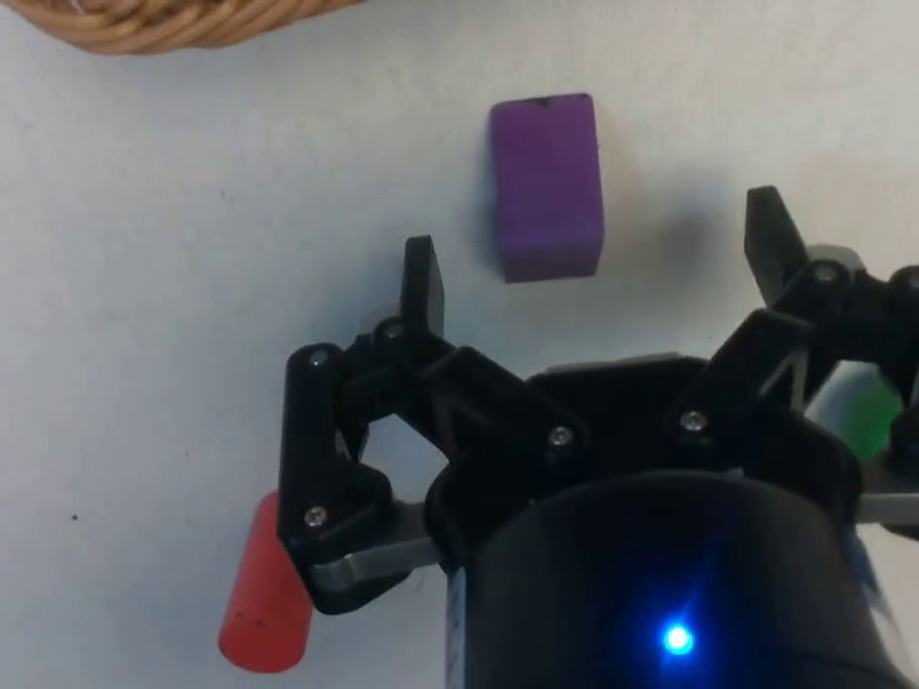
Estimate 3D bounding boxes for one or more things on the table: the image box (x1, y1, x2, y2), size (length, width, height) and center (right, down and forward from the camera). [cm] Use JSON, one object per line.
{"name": "purple rectangular block", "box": [491, 95, 605, 283], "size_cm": [5.0, 2.8, 3.4], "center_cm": [2.5, -4.0, 24.5]}

